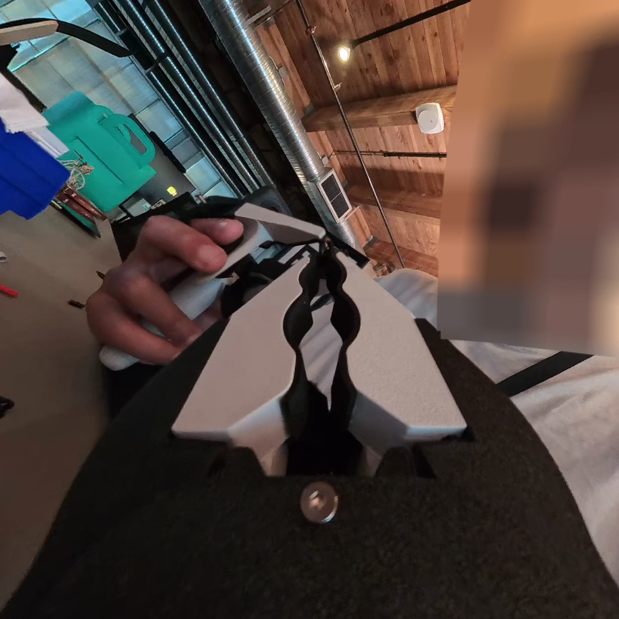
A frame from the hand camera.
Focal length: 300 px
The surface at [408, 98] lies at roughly 281.5 cm from the camera.
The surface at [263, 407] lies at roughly 7.0 cm from the camera.
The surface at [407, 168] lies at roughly 365.4 cm from the camera.
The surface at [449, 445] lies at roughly 6.2 cm from the camera.
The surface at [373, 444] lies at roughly 7.1 cm from the camera.
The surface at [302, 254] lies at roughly 86.3 cm from the camera.
